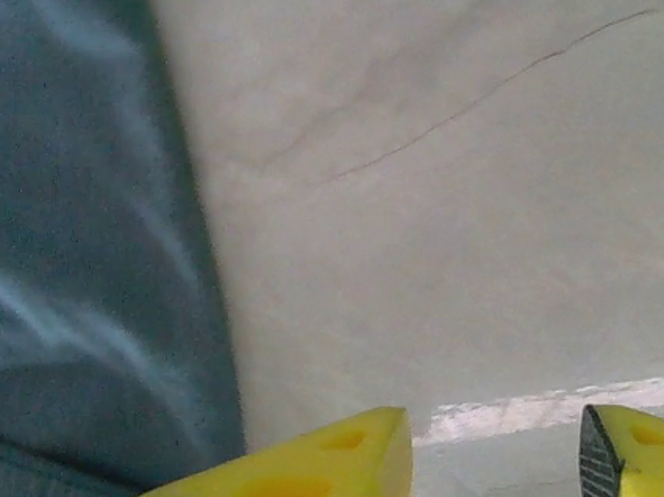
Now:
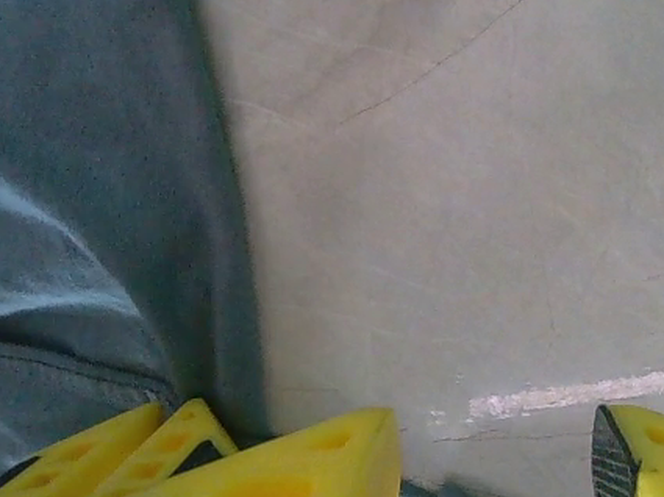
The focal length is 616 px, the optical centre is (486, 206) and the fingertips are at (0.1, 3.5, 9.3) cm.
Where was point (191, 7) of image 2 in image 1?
[154, 49]
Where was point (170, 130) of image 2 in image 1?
[124, 180]
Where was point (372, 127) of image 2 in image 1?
[356, 189]
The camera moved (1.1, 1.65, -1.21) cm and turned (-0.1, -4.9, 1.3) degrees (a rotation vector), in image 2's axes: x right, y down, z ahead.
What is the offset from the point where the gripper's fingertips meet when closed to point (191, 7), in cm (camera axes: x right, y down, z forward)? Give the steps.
Same point in image 1: (154, 49)
Lens distortion: small
With the camera's turn undone = (154, 49) rotated by (0.1, 4.9, -1.3) degrees = (216, 61)
Disparity in y = 61 - 7 = 54 px
Pixels from centre = 61 - 206 = -145 px
Depth = (focal length · move down - pixels from centre · move ahead) / disparity = (616 · 1.65 - (-145) · (-1.21)) / 54 = (1016.4 - 175.45) / 54 = 840.95 / 54 = 15.6 cm
Right of the camera = (x - centre x) · depth / focal length = (191 - 486) · 15.6 / 616 = -7.5 cm
Down from the camera = (y - centre y) · depth / focal length = (7 - 206) · 15.6 / 616 = -5.0 cm
From the fingertips = (right, down, depth) - fingertips = (-7.5, -5.0, 15.6) - (0.1, 3.5, 9.3) = (-7.6, -8.5, 6.3) cm
Between the fingers? no
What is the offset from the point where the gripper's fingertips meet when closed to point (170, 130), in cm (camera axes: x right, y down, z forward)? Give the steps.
Same point in image 1: (124, 180)
Lens distortion: small
With the camera's turn undone = (124, 180) rotated by (0.1, 4.9, -1.3) degrees = (191, 187)
Disparity in y = 187 - 130 = 57 px
Pixels from centre = 187 - 206 = -19 px
Depth = (focal length · move down - pixels from centre · move ahead) / disparity = (616 · 1.65 - (-19) · (-1.21)) / 57 = (1016.4 - 22.99) / 57 = 993.41 / 57 = 17.4 cm
Right of the camera = (x - centre x) · depth / focal length = (170 - 486) · 17.4 / 616 = -8.9 cm
Down from the camera = (y - centre y) · depth / focal length = (130 - 206) · 17.4 / 616 = -2.1 cm
From the fingertips = (right, down, depth) - fingertips = (-8.9, -2.1, 17.4) - (0.1, 3.5, 9.3) = (-9.0, -5.6, 8.1) cm
Between the fingers? no
